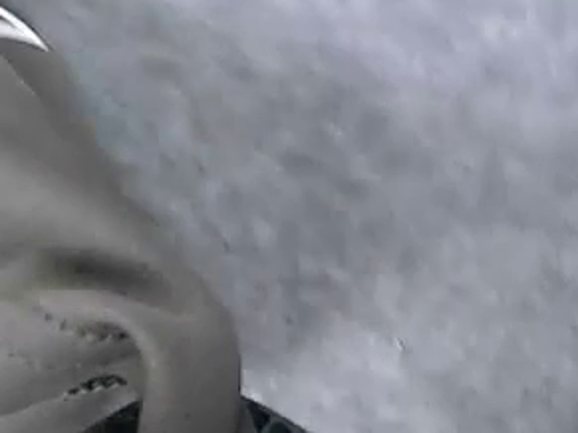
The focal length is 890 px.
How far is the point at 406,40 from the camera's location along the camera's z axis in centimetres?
26.4

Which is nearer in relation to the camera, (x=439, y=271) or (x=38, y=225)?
(x=38, y=225)

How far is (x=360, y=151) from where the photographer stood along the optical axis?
26.1 cm

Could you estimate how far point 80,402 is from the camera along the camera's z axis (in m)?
0.135

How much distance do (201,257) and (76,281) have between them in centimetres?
12.5

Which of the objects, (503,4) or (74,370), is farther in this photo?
(503,4)

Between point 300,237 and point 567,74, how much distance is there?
93 millimetres

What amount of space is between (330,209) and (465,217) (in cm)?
4.0

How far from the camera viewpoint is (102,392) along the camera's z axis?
134mm

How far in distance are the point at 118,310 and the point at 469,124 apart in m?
0.166

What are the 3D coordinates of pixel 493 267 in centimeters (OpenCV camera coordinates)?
(6.0, 1.5, 26.5)

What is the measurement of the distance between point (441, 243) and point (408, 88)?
4.6 centimetres

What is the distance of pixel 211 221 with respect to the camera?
10.02 inches

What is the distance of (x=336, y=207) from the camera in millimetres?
259

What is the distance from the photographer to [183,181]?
0.833ft

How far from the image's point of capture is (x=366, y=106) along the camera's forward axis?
0.858ft

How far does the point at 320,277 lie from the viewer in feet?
0.848

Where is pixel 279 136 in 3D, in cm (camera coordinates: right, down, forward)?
(-0.3, -2.3, 25.8)

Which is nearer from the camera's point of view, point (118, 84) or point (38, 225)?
point (38, 225)

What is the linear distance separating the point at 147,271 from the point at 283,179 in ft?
0.433

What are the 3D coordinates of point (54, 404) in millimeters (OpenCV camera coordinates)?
(-36, 29, 134)
